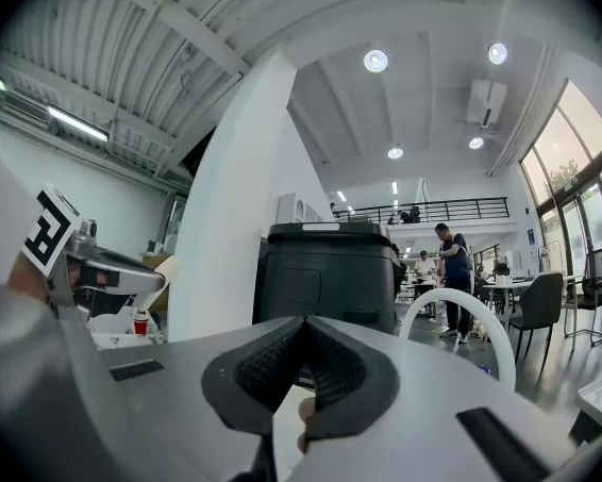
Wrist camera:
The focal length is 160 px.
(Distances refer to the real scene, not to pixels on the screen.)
A straight line from the spot at pixel (415, 222) to the spot at pixel (348, 281) would be 5.78 m long.
Seen from the camera, the spot at pixel (288, 160) lies at a depth of 2.49 m.
Along the optical axis, the spot at pixel (162, 201) is offset behind the spot at pixel (235, 268) by 2.58 m.
In this image, the depth of the spot at pixel (378, 265) is roughly 0.54 m.
Measured from the camera, the farther of the spot at pixel (433, 333) and the spot at pixel (415, 222) is the spot at pixel (415, 222).
From the spot at pixel (378, 265) to the spot at pixel (162, 201) it is 4.52 m.
The distance between the lens and the spot at pixel (348, 281) is 0.54 m.
distance from the spot at pixel (433, 333) to the spot at pixel (235, 268) is roughly 3.01 m
